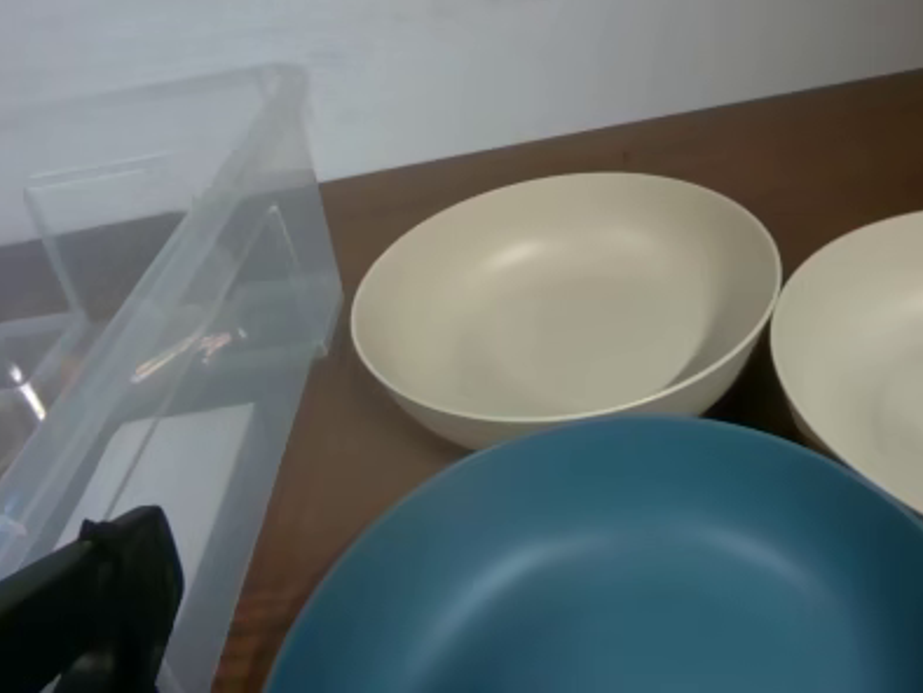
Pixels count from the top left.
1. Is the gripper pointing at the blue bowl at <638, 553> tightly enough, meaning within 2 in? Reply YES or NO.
NO
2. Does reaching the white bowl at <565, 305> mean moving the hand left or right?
Right for the white bowl at <565, 305>.
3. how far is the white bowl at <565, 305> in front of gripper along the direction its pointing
30.5 cm along the approach axis.
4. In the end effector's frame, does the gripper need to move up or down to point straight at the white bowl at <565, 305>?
The gripper should go down.
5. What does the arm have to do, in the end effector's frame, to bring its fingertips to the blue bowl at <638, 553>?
You'd move 3.4 cm to the right, 13.6 cm down and 13.5 cm forward.
